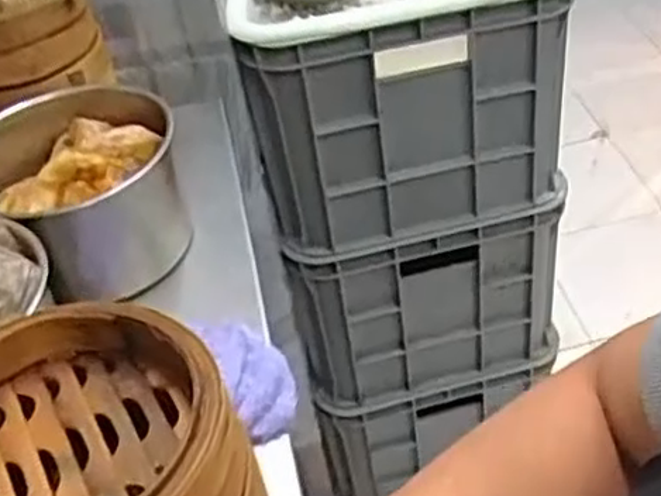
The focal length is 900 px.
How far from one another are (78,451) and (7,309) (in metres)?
0.141

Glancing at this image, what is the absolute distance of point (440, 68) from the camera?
0.926m

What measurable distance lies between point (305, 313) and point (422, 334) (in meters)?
0.170

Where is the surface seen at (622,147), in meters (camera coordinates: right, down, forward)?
(0.724, -0.250, 2.153)

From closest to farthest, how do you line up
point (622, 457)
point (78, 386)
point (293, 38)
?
point (622, 457) < point (78, 386) < point (293, 38)

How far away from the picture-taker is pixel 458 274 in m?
1.142

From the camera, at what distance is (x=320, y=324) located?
1.165 meters

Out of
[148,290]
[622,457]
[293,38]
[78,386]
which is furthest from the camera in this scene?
[293,38]

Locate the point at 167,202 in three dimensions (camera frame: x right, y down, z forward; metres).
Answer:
(-0.122, -0.036, 0.698)

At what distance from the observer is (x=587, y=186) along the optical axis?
6.847 feet

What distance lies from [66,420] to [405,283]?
72.9 centimetres

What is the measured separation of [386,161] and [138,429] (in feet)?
2.021

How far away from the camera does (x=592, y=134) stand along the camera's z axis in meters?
2.173

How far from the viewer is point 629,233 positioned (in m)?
1.940

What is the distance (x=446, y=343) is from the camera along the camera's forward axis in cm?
123.3

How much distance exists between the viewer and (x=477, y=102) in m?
0.968

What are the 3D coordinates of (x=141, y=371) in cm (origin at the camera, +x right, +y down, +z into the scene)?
(-9.0, 5.9, 44.8)

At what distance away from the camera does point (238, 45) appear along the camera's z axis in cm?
86.5

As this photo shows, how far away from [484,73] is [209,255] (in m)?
0.372

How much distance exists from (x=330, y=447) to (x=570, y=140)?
111.4 centimetres

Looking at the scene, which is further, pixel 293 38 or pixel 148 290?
pixel 293 38

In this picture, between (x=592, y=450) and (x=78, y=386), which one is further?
(x=78, y=386)

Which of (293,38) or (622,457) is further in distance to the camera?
(293,38)
